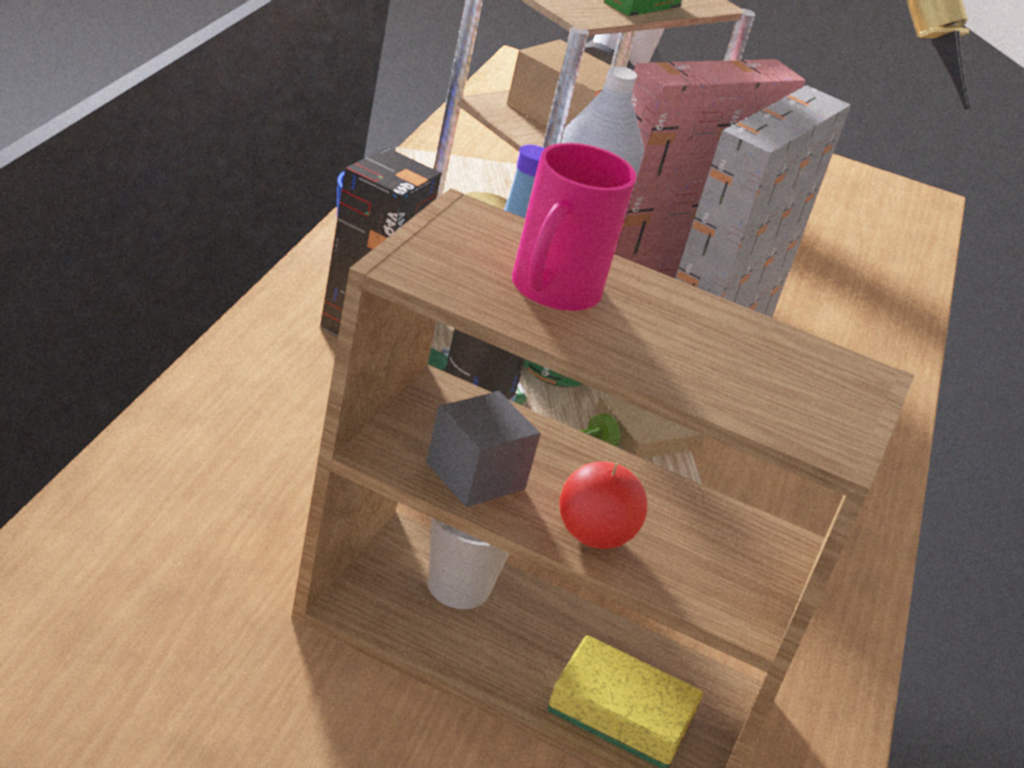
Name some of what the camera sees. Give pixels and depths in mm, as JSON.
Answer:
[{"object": "mug", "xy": [572, 226], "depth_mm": 990}, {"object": "sponge", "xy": [625, 702], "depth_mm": 1147}]

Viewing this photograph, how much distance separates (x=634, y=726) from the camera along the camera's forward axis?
3.713 ft

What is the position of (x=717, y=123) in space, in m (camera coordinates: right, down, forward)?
(0.226, -0.286, 1.593)

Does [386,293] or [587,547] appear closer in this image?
[386,293]

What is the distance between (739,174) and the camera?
4.799ft

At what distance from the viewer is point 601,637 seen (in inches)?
49.13

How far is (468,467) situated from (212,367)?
481 millimetres

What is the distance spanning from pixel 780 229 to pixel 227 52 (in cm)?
73.7

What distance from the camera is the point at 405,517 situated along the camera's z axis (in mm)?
1322

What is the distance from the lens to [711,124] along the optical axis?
5.215 ft

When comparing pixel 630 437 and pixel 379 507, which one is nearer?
pixel 379 507

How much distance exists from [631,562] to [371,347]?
252mm

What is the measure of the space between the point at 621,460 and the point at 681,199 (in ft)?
1.777

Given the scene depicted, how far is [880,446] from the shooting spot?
96.9 cm

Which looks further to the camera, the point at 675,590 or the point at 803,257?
the point at 803,257

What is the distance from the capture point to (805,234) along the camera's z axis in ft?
6.548

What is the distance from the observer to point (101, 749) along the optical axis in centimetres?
106.0

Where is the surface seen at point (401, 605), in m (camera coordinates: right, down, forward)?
(-0.094, 0.188, 1.229)
